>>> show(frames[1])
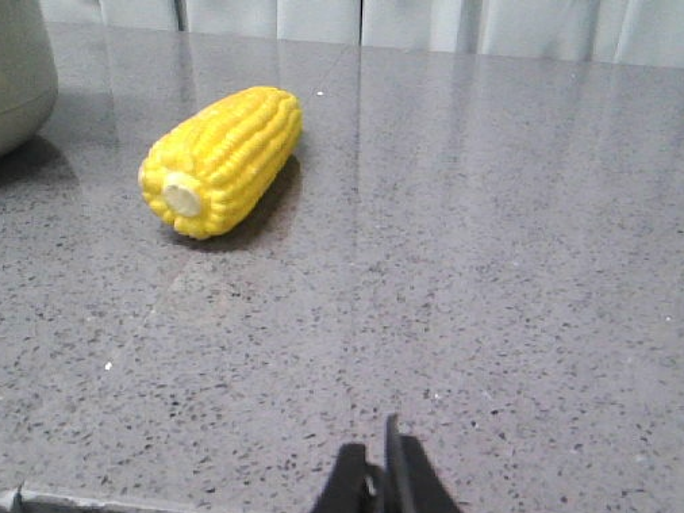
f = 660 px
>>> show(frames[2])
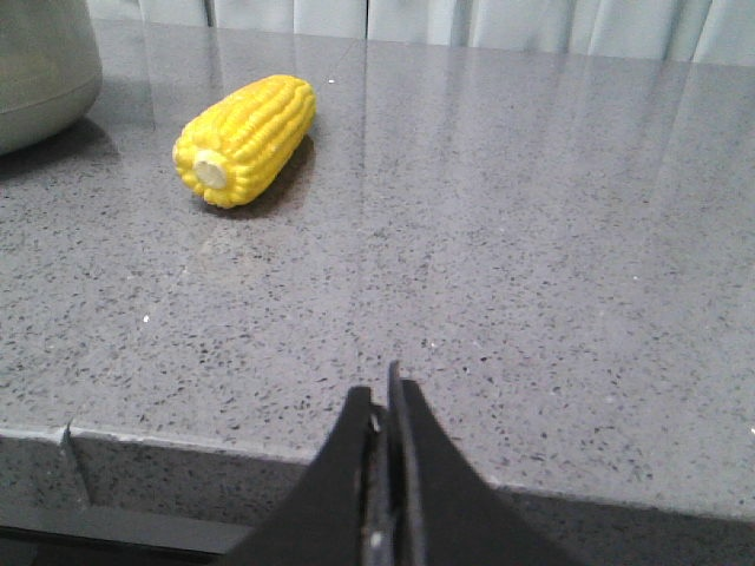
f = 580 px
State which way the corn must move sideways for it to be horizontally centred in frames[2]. right
